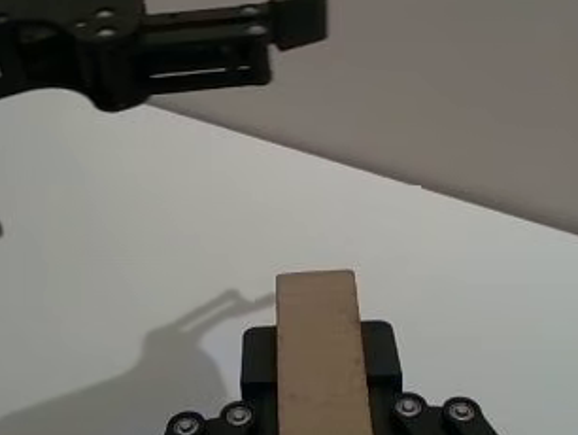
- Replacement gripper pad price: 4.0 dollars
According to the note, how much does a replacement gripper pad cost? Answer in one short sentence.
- A replacement gripper pad costs 4.0 dollars.
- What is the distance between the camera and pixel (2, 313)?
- 17.4 inches
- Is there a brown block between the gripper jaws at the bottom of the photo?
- Yes, a brown block is between the gripper jaws.
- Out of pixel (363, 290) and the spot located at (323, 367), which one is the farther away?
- pixel (363, 290)
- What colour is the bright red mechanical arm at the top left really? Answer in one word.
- Black
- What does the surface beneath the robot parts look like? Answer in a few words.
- A plain white surface
